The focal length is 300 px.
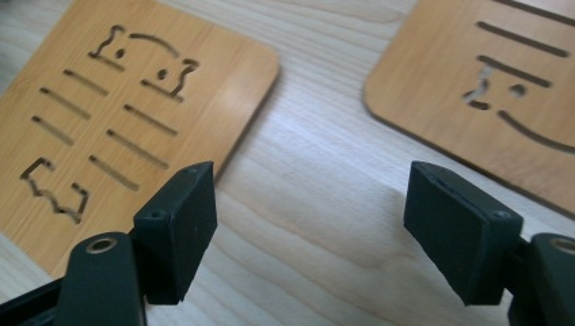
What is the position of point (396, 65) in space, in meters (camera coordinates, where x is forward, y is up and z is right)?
(0.132, 0.043, 0.049)

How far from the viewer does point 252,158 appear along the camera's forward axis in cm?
13.4

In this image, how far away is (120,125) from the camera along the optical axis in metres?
0.14

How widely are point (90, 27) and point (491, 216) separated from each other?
206 mm

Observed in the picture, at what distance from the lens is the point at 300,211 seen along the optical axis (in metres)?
0.12

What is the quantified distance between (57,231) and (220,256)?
78 millimetres

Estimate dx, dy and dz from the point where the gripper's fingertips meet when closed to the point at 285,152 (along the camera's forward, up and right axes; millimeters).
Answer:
(20, 11, -9)

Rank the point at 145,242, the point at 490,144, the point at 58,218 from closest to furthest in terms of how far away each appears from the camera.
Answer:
the point at 145,242, the point at 490,144, the point at 58,218

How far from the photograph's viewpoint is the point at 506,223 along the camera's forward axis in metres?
0.06

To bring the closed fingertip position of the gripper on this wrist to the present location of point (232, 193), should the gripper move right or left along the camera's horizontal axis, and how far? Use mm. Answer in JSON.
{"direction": "left", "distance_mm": 33}

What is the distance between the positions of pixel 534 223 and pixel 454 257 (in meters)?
0.06

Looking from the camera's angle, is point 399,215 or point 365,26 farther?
point 365,26

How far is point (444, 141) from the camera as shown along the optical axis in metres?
0.12

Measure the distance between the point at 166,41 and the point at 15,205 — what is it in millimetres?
110

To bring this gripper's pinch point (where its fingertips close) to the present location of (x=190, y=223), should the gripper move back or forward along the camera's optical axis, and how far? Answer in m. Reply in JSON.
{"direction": "back", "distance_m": 0.038}

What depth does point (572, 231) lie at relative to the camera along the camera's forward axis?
0.341 ft

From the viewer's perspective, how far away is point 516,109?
0.386 ft

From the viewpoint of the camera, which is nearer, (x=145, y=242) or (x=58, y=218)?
(x=145, y=242)

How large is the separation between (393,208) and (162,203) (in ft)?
0.28

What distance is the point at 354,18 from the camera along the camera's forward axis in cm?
14.3

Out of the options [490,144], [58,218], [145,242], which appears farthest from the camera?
[58,218]

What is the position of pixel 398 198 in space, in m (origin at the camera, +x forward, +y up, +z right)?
(0.118, -0.015, 0.044)

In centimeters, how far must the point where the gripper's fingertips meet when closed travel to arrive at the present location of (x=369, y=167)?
2.8

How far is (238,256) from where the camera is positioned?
0.407 feet

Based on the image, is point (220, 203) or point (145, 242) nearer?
point (145, 242)

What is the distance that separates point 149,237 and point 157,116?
0.09 metres

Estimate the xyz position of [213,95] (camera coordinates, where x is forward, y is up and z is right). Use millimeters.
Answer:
(137, 31, -34)
